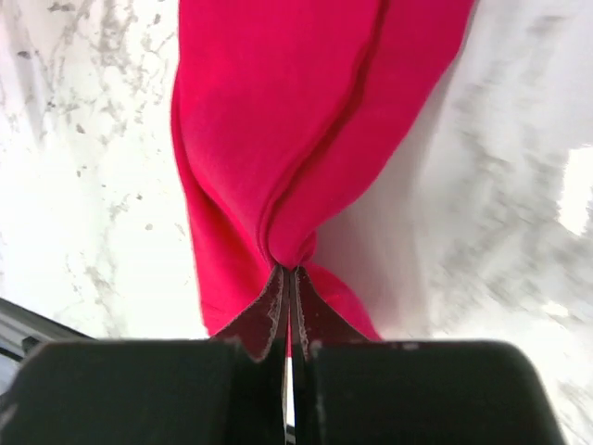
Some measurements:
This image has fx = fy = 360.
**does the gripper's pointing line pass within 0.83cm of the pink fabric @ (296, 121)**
No.

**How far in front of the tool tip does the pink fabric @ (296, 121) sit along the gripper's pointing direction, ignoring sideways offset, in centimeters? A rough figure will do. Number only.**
8

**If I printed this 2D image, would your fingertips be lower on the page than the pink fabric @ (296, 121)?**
Yes.

